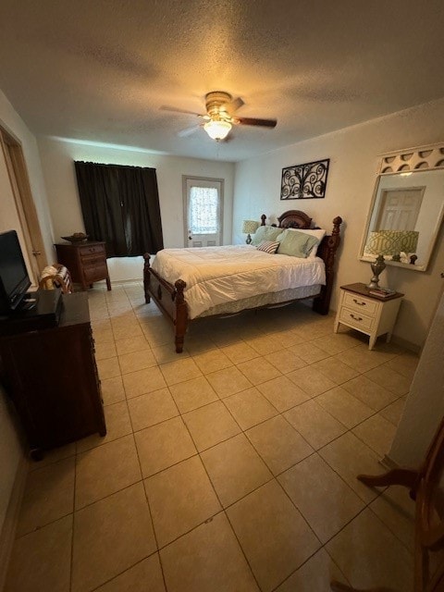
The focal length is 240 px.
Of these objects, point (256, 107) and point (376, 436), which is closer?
point (376, 436)

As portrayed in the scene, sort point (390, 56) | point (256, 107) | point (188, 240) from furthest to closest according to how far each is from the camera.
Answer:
point (188, 240) > point (256, 107) > point (390, 56)

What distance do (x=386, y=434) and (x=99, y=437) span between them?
193 cm

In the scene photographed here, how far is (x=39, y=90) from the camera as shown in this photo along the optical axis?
2082 mm

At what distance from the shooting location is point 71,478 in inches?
52.1

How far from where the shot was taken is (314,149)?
3.34 metres

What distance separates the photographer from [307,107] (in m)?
2.36

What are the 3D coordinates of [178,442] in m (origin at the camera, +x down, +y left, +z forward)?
(0.96, 0.28, 1.55)

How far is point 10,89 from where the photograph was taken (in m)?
2.05

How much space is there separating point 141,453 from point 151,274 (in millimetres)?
2414

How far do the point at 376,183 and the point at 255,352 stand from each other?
7.73ft

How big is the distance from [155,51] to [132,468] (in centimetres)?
263

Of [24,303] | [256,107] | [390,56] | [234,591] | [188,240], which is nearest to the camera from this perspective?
[234,591]

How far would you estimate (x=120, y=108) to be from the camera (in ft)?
8.05

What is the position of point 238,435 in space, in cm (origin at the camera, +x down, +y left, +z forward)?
(94, -11, 161)

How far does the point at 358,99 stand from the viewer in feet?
7.12

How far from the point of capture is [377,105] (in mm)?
2295

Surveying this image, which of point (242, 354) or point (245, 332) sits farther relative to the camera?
point (245, 332)

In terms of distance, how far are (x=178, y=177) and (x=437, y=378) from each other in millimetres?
4771

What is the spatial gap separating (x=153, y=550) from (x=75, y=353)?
1.00 metres

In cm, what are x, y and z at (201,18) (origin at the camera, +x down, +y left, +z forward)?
(-150, 11, 128)

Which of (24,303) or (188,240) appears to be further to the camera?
(188,240)

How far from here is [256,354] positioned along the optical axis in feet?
8.25
